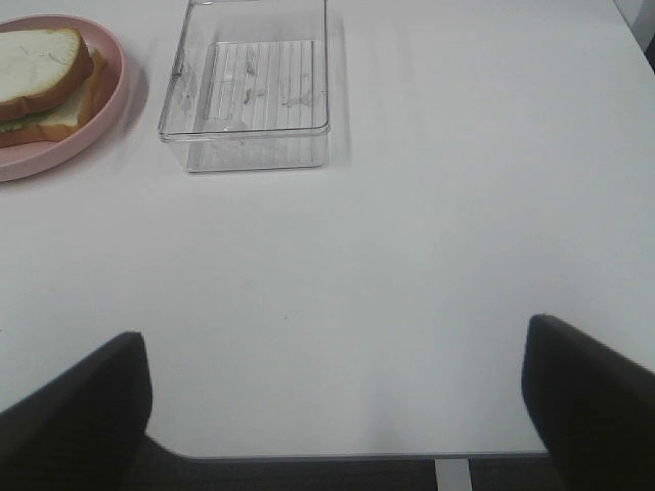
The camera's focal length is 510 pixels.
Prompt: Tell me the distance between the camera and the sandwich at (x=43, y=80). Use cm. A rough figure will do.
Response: 43 cm

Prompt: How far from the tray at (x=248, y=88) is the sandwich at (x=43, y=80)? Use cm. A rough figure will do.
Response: 17 cm

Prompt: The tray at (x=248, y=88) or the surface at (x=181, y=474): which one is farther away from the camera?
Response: the tray at (x=248, y=88)

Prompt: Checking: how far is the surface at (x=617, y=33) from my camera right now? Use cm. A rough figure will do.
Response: 51 cm

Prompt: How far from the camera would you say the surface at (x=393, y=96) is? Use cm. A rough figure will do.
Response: 47 cm

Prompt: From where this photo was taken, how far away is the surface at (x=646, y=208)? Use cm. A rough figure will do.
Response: 39 cm

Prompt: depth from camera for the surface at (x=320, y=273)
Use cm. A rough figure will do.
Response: 37 cm

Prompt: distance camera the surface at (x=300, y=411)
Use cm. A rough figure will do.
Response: 32 cm

